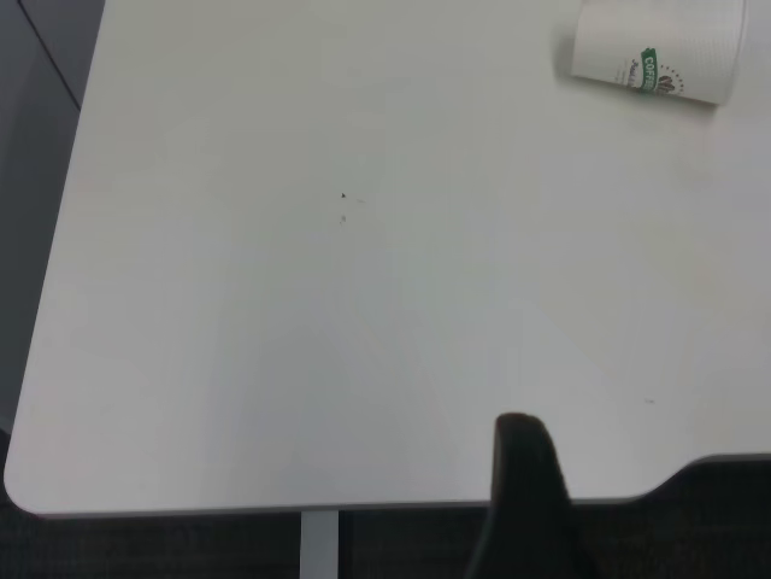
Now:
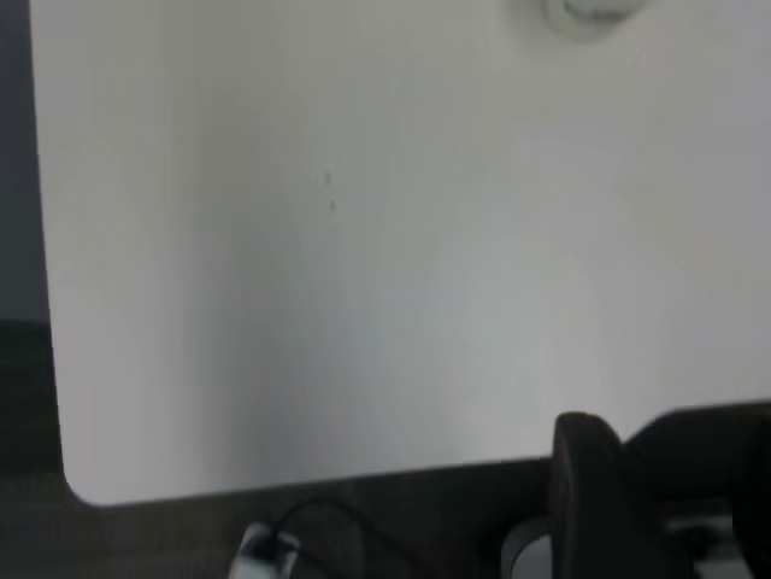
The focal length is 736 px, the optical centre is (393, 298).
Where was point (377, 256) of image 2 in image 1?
[387, 268]
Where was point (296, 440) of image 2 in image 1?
[273, 446]
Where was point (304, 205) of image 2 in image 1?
[319, 217]
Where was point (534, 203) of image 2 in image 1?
[551, 233]
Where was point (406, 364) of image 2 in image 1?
[406, 375]
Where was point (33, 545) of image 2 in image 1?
out of view
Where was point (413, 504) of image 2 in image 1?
out of view
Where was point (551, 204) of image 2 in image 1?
[568, 236]
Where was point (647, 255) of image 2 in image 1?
[670, 290]
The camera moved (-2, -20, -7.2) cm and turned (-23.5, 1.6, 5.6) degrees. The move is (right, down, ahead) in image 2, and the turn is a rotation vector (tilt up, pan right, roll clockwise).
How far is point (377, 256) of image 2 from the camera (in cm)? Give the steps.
Match in image 1: (387, 268)
Lens distortion: small
Corrected for the turn = (387, 268) rotated by (23.5, -1.6, -5.6) degrees = (345, -56)
Parallax in y = -56 - 256 = -312 px
Pixels from centre = -56 - 298 = -354 px
Depth = (focal length * move down - pixels from centre * move ahead) / parallax = (736 * (-20) - (-354) * (-7.2)) / (-312) = (-14720 - 2548.8) / (-312) = -17268.8 / (-312) = 55.3 cm
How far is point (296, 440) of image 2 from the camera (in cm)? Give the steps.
Match in image 1: (273, 446)
Lens distortion: small
Corrected for the turn = (273, 446) rotated by (23.5, -1.6, -5.6) degrees = (252, 153)
Parallax in y = 153 - 440 = -287 px
Pixels from centre = 153 - 298 = -145 px
Depth = (focal length * move down - pixels from centre * move ahead) / parallax = (736 * (-20) - (-145) * (-7.2)) / (-287) = (-14720 - 1044) / (-287) = -15764 / (-287) = 54.9 cm
